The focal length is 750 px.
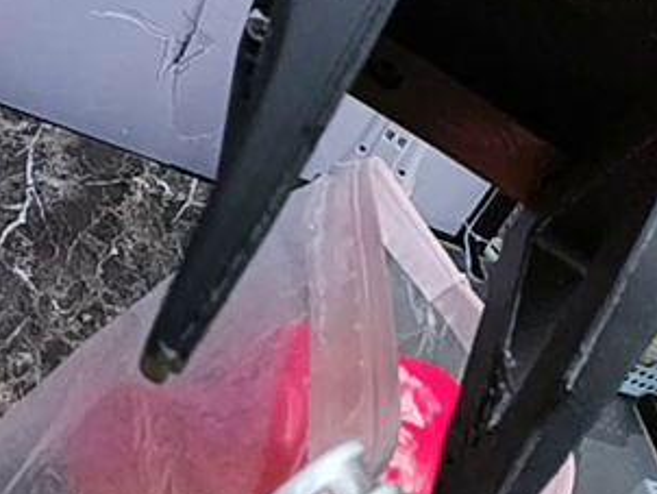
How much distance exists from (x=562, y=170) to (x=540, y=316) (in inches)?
1.20

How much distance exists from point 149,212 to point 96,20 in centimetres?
21.8

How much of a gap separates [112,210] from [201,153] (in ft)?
0.647

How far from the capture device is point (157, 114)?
79.9 cm

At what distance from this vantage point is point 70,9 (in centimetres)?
71.4

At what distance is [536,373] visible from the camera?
92mm

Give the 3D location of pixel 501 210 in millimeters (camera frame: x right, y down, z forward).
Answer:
(215, -44, 911)

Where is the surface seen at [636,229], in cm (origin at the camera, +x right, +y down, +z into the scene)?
(3.8, -0.2, 8.8)

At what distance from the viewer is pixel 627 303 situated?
8.4 cm

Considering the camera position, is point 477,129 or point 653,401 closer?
point 477,129

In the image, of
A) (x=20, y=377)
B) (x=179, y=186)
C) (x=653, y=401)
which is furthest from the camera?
(x=653, y=401)

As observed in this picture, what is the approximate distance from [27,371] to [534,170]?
0.434 meters

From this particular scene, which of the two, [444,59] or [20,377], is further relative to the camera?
[20,377]

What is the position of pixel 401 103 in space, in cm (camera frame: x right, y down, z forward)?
(1.4, -2.7, 13.9)

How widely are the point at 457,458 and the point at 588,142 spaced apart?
61 millimetres

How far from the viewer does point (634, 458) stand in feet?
2.500

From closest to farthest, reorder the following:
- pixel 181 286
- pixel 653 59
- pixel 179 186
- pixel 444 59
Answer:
pixel 181 286 → pixel 653 59 → pixel 444 59 → pixel 179 186

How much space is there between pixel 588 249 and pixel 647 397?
2.688 ft

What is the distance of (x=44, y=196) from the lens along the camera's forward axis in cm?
62.5

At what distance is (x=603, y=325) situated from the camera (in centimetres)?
8.4

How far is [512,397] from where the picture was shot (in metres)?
0.101

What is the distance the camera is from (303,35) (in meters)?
0.080

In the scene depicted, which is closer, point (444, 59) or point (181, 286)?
point (181, 286)
